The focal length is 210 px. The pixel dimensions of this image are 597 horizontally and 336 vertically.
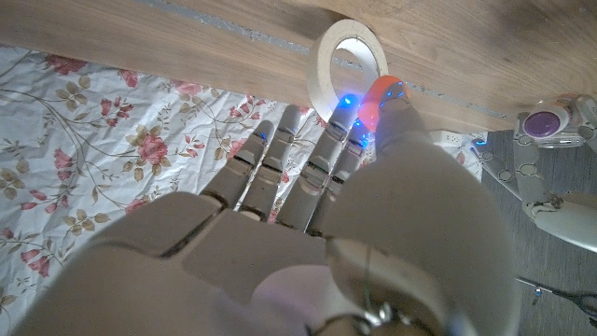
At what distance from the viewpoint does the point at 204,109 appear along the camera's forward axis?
1.596ft

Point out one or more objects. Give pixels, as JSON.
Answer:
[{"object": "orange cap", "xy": [376, 97]}, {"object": "tape roll", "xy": [347, 56]}]

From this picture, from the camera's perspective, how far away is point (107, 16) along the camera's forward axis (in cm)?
25.5

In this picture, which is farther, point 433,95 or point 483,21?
point 433,95

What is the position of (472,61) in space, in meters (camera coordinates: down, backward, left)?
(-0.156, -0.308, -0.251)

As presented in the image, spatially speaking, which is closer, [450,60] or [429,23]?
[429,23]

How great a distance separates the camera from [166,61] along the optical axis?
36.5 cm

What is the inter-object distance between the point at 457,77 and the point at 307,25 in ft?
0.923

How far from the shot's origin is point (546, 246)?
1261 mm

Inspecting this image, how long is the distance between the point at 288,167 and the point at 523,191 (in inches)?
17.77

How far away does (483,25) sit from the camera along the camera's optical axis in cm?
23.4

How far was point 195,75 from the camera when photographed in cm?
41.5

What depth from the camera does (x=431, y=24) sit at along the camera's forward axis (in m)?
0.238

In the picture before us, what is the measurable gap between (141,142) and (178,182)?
10.5 cm

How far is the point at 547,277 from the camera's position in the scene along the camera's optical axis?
4.157 feet

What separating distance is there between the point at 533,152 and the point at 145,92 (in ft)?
2.065

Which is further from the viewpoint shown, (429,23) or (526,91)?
(526,91)

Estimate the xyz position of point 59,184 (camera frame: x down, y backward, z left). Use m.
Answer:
(0.016, -0.400, 0.464)
